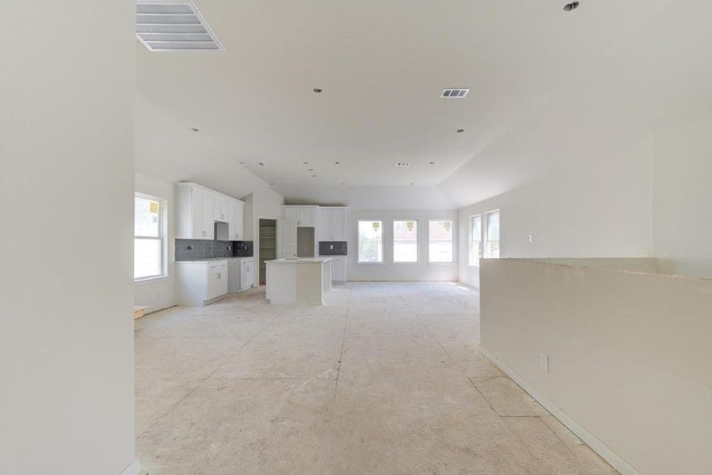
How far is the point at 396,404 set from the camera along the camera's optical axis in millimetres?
2302

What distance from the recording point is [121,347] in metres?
1.49

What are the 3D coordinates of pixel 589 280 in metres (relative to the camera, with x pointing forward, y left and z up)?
(1.92, -1.55, -0.28)

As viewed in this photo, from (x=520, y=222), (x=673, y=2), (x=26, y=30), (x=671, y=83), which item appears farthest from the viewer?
(x=520, y=222)

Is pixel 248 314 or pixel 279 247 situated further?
pixel 279 247

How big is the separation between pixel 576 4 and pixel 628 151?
2319 mm

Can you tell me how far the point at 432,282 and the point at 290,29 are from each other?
335 inches

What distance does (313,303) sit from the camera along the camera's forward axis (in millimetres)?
6278

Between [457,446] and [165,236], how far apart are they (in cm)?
608

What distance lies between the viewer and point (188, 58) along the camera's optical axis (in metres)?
2.74

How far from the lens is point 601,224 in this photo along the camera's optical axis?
393 cm

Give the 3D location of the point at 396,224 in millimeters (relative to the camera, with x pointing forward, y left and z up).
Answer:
(9967, -1397, 416)

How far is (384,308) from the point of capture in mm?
5816

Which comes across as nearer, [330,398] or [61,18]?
[61,18]

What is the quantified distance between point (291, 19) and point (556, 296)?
2906 mm

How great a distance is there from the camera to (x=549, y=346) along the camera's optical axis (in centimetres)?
226

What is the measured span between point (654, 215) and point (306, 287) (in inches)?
218

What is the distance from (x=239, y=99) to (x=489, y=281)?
360 centimetres

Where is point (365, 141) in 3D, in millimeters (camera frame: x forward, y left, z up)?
(4934, -155, 1603)

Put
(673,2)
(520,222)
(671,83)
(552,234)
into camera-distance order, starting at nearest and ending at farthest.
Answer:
(673,2), (671,83), (552,234), (520,222)

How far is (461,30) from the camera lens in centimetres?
233

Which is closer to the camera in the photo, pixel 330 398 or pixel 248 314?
pixel 330 398

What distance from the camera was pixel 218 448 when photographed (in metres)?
1.82
